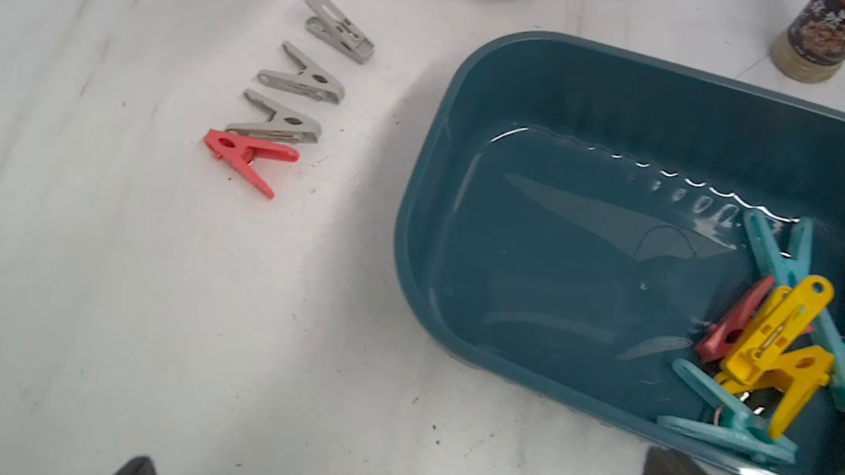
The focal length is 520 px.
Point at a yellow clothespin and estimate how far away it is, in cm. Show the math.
Position in the image: (790, 312)
Edge pixels: (731, 379), (819, 276)
Size in the image = sqrt((819 - 731)^2 + (379 - 276)^2) = 135 px
Real size: about 5.8 cm
Distance from the camera = focal length * real size / size in the image = 520 * 5.8 / 135 = 22.3 cm
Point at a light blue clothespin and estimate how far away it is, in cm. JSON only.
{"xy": [738, 434], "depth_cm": 22.7}
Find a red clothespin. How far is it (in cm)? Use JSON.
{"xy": [723, 331], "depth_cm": 24.8}
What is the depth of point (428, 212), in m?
0.253
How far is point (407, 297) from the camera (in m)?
0.208
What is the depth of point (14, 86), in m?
0.329
